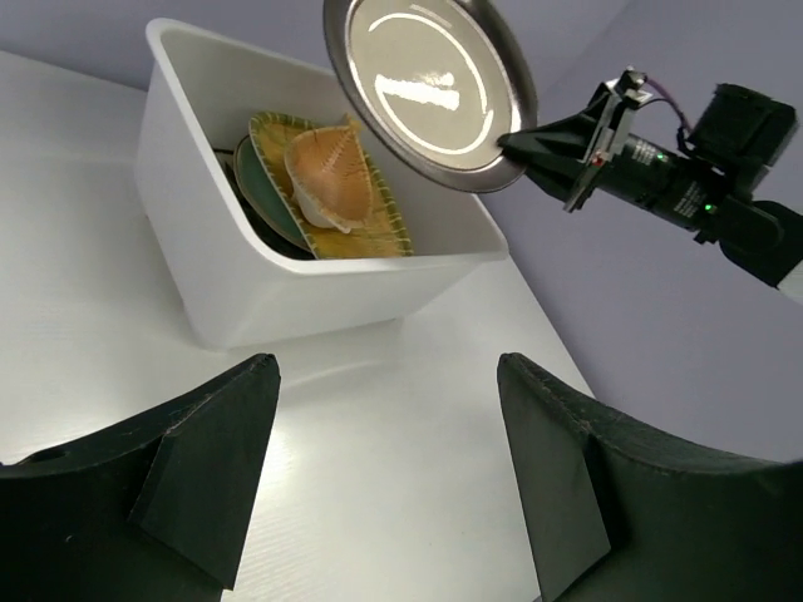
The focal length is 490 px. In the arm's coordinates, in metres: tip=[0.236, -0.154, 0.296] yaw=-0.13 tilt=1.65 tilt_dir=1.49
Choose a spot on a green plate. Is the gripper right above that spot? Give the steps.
Green plate: pixel (255, 184)
Where the gripper would land: (142, 587)
Gap right in the image: about -0.034 m, after correcting for the viewing angle (in raw pixels, the point is right of the landing spot)
Gap up in the image: about 0.322 m
Image right, in the arm's axes = (cos(yaw), sin(yaw)) = (cos(-0.13), sin(-0.13)) = (0.992, -0.130)
Image up, in the arm's axes = (-sin(yaw), cos(yaw)) = (0.130, 0.992)
Move = gap right * image right + gap up * image up = -0.034 * (0.992, -0.130) + 0.322 * (0.130, 0.992) = (0.008, 0.324) m
New position = tip + move = (0.236, -0.154) + (0.008, 0.324) = (0.244, 0.170) m
Length of the move = sqrt(0.008^2 + 0.324^2) = 0.324 m
Lined up (within 0.02 m)? 0.324 >= 0.02, so no
